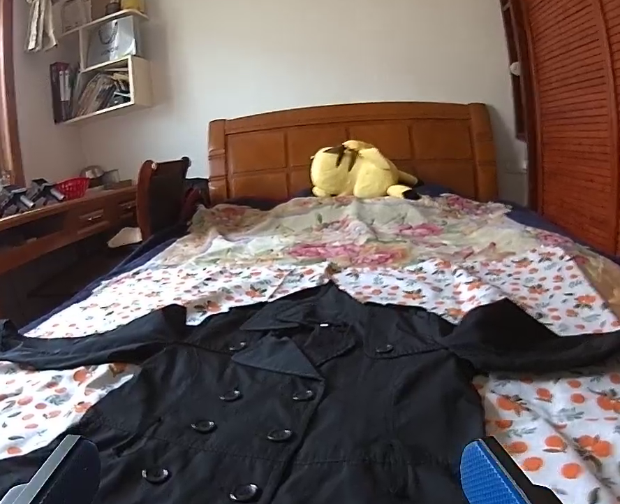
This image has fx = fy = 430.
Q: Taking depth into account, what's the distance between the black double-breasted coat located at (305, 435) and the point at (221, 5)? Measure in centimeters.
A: Around 247.1 centimeters.
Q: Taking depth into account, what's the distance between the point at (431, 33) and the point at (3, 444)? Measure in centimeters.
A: Around 238.3 centimeters.
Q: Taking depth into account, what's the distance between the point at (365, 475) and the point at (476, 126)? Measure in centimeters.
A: Around 215.7 centimeters.
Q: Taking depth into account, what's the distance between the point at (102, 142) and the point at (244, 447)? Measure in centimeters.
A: Around 264.6 centimeters.
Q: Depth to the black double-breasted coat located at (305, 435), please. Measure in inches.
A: Around 12.4 inches.
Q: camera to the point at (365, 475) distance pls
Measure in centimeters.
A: Around 26.4 centimeters.
